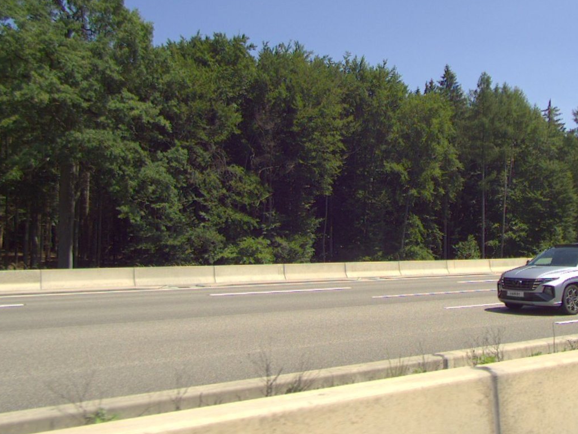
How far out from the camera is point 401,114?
6098 cm

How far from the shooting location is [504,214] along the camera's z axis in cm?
7322

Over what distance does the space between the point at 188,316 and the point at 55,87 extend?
2675 cm

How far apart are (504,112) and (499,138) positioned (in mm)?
3368

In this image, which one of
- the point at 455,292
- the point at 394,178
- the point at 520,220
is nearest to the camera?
the point at 455,292

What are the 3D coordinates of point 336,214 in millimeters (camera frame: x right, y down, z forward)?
(5769, -343, 66522)

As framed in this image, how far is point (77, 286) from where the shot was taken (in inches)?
863

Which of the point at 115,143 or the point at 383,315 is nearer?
the point at 383,315

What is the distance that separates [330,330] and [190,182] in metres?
44.7

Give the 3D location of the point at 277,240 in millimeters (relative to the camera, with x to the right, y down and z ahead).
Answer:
(-1072, 2115, 52895)

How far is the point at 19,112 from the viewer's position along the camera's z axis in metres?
33.8

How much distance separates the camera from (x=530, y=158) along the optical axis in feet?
245

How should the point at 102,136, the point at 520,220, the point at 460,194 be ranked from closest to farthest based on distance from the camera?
the point at 102,136 → the point at 520,220 → the point at 460,194

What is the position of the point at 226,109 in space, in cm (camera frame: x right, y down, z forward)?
(-526, -883, 4784)

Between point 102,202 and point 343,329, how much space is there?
45.8 meters

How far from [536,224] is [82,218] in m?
57.4

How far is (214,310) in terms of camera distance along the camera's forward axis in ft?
46.1

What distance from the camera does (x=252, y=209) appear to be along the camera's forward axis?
61305mm

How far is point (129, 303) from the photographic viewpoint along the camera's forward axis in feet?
53.0

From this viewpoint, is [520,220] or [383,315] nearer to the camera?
[383,315]

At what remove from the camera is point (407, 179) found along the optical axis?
2570 inches

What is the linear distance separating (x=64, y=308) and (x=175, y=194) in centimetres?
2940

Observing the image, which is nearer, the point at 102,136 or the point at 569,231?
the point at 102,136
